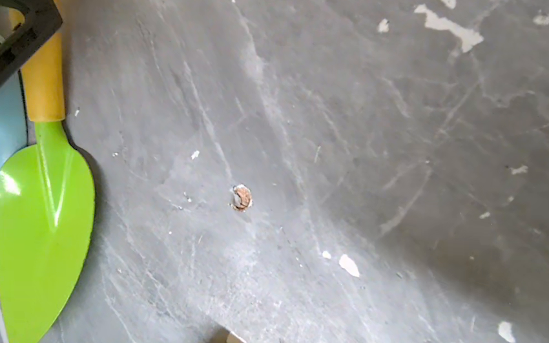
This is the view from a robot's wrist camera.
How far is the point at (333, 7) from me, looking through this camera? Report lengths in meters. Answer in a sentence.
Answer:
The camera is separated from the point at (333, 7) by 0.171 meters.
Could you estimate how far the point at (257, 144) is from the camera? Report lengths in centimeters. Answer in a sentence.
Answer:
The z-distance from the camera to the point at (257, 144) is 18.2 centimeters.
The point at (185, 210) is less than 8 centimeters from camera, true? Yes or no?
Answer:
no
